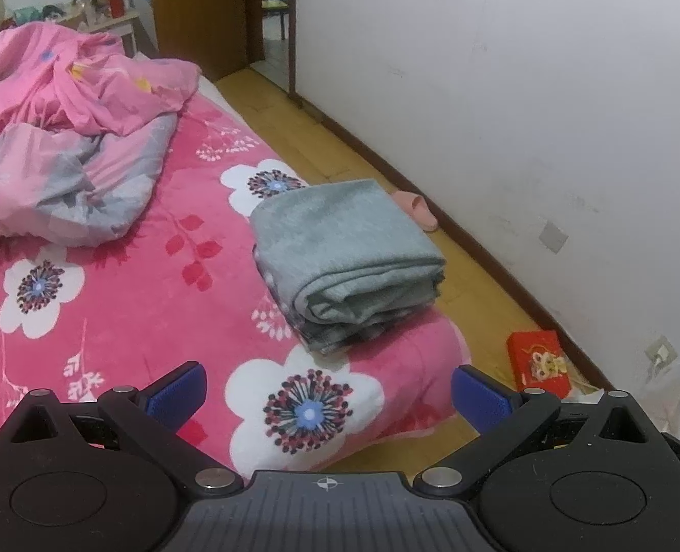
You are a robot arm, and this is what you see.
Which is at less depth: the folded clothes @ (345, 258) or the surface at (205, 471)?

the surface at (205, 471)

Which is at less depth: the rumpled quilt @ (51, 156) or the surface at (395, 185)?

the rumpled quilt @ (51, 156)

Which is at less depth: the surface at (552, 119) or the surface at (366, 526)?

the surface at (366, 526)

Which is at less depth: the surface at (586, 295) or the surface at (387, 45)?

the surface at (586, 295)

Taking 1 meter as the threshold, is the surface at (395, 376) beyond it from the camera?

no

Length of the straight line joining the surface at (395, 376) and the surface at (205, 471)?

0.557 meters

